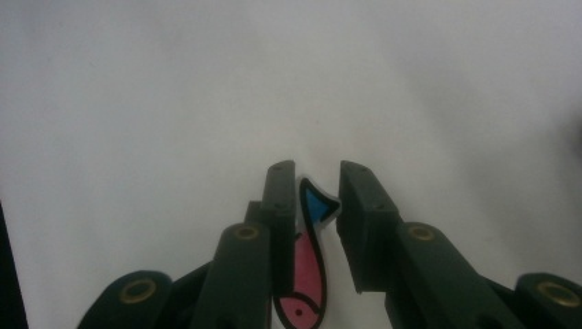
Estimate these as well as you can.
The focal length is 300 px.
Along the viewing direction, how far away is the spot at pixel (54, 44)? I need it in millimetres.
Approximately 153 millimetres.
Estimate the camera's range to the spot at pixel (14, 110). I need it in millimetres.
Approximately 143 millimetres.
Range to the spot at pixel (187, 98)? I need it in millimetres.
Approximately 146 millimetres.
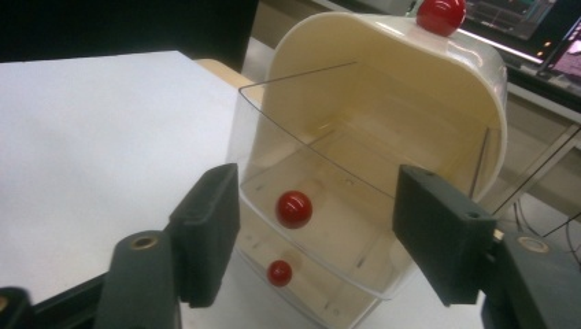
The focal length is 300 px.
Along the viewing direction, how far away is the spot at pixel (577, 147)? I need it in millimetres.
Approximately 1208 millimetres.
Estimate the camera's range to the spot at pixel (561, 41). I need it in millimetres.
Approximately 1354 millimetres.
Range to the spot at pixel (192, 43)? I need it in millimetres.
Approximately 1099 millimetres.
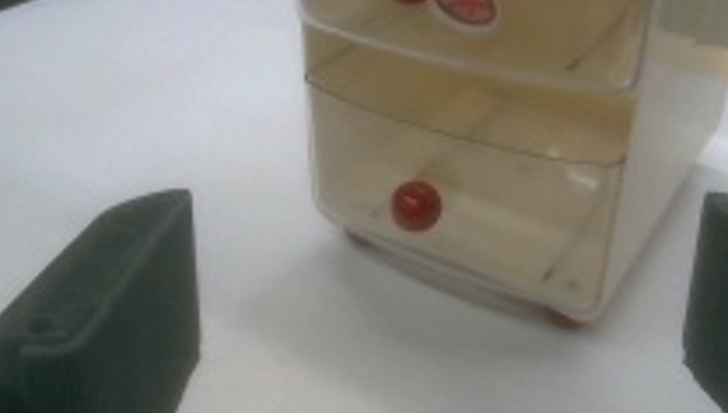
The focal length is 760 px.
Along the viewing direction, how far away is the spot at pixel (442, 134)? I need it in millimetres.
Approximately 248 millimetres.
Estimate the camera's range to the spot at pixel (117, 92). I need it in millimetres.
Approximately 463 millimetres.
Range to the spot at pixel (299, 281)? I need it in millimetres.
Approximately 313 millimetres.
